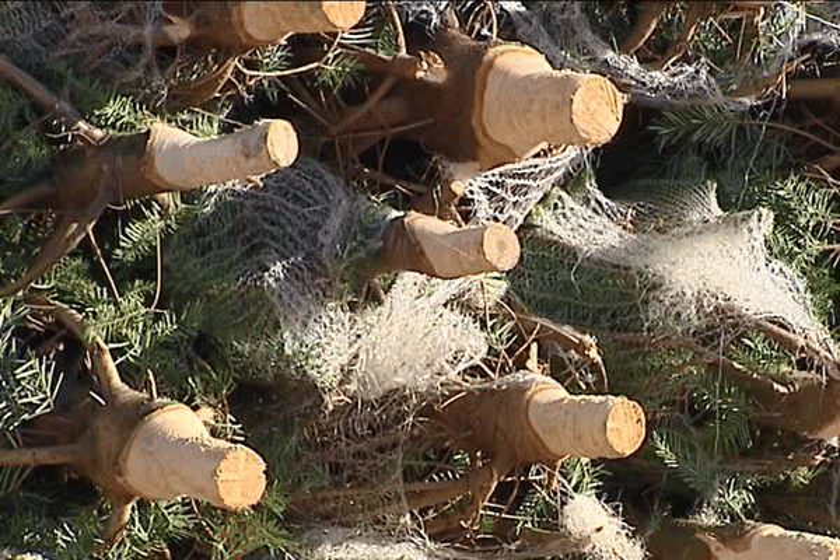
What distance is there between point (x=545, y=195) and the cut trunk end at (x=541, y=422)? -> It's about 41 centimetres.
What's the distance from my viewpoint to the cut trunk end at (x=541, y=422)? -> About 275 centimetres.
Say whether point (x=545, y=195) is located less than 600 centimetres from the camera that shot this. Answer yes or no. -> yes
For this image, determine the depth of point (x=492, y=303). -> The depth is 296 centimetres.
